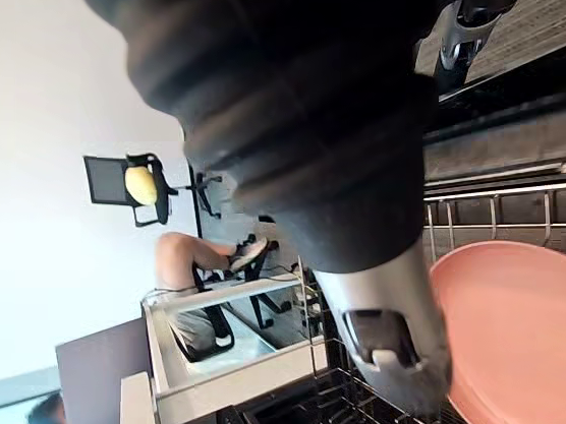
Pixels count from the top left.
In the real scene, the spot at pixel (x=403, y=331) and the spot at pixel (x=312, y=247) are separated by 3 cm, point to point.
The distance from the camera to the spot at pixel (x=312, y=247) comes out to 6 cm.
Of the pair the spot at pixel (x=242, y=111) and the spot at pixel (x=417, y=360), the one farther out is the spot at pixel (x=417, y=360).
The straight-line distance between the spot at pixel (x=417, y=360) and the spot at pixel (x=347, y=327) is 2 cm.
